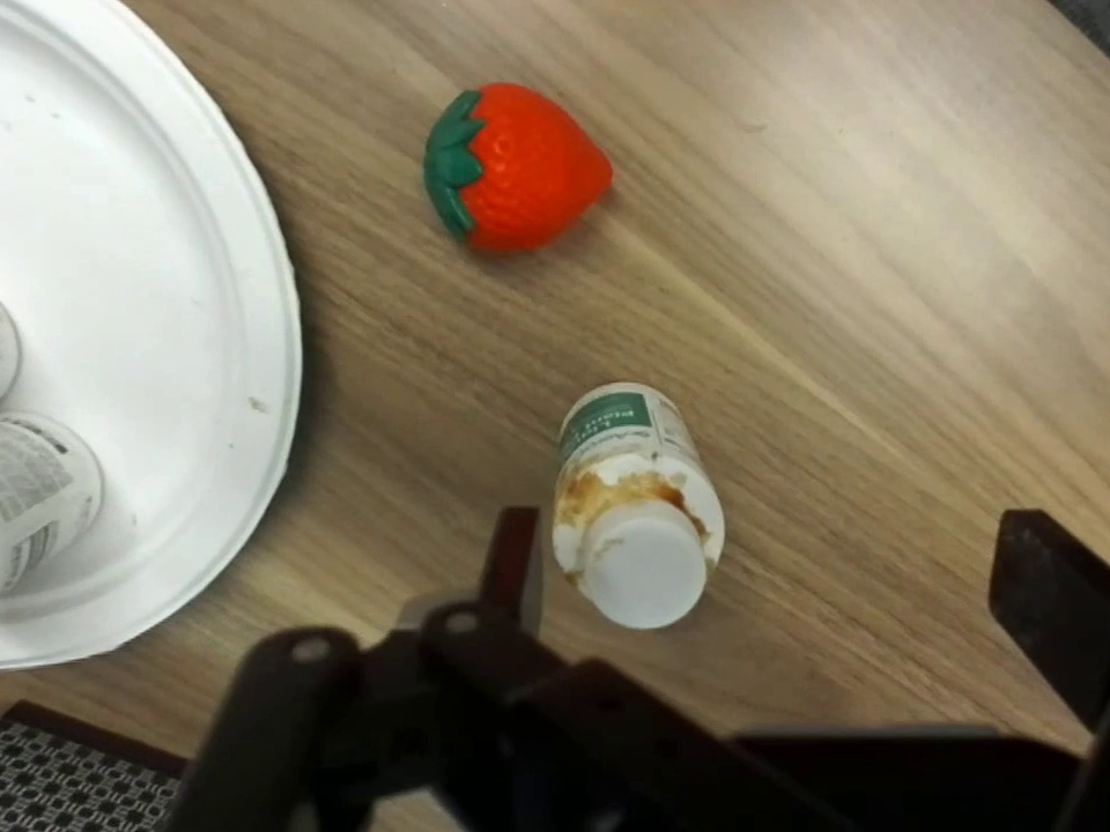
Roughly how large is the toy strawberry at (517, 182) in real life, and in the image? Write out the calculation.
Actual size ≈ 4.2 cm
Opposite edges: (448, 105), (562, 231)
Size in pixels = √((562 - 448)² + (231 - 105)²) = 170 px
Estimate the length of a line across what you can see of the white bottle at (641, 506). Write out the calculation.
Actual size ≈ 4.0 cm
Opposite edges: (554, 500), (722, 512)
Size in pixels = √((722 - 554)² + (512 - 500)²) = 168 px
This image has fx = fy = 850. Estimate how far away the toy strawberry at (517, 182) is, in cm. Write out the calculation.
Depth = focal length × actual size / size in pixels = 850 × 4.2 / 170 = 21.0 cm
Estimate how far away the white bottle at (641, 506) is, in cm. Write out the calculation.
Depth = focal length × actual size / size in pixels = 850 × 4.0 / 168 = 20.2 cm
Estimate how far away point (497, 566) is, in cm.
13.2
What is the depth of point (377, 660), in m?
0.11
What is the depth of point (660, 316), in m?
0.27
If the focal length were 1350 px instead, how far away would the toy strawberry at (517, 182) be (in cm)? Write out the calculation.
Depth = focal length × actual size / size in pixels = 1350 × 4.2 / 170 = 33.4 cm
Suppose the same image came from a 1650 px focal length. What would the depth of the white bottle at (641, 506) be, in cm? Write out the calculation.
Depth = focal length × actual size / size in pixels = 1650 × 4.0 / 168 = 39.3 cm
